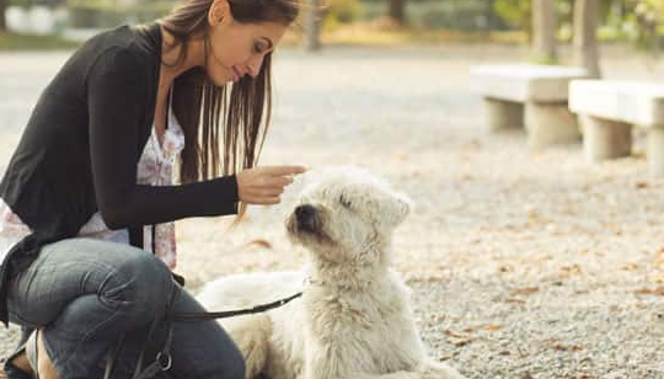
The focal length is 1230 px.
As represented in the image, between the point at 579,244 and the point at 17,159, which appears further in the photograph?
the point at 579,244

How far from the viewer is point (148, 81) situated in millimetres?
4139

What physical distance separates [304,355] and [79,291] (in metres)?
0.89

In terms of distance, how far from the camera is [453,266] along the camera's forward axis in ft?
23.2

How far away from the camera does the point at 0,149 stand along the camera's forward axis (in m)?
12.8

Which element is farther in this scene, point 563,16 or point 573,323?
point 563,16

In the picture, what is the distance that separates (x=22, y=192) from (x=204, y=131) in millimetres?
745

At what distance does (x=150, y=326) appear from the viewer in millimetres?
4348

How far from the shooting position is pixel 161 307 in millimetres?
4304

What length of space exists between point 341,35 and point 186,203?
36.7 metres

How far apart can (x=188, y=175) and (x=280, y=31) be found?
78cm

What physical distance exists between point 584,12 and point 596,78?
83cm

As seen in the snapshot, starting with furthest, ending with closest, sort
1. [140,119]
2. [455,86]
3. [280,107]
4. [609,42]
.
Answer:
[609,42] → [455,86] → [280,107] → [140,119]

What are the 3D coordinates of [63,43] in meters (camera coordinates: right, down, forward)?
(-7.96, -4.32, 36.44)

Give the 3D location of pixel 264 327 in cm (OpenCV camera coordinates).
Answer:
(-27, 55, 486)

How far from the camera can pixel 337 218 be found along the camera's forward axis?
423cm

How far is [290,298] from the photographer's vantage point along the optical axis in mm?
4564

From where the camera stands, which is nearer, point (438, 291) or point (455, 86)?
point (438, 291)

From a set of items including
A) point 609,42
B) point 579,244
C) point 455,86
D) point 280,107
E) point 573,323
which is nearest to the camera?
point 573,323

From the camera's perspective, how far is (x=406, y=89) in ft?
66.2

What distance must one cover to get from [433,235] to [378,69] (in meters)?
17.5

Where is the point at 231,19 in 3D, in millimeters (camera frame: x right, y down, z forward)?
(-340, -578, 4163)

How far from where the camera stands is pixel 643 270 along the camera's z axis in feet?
22.3
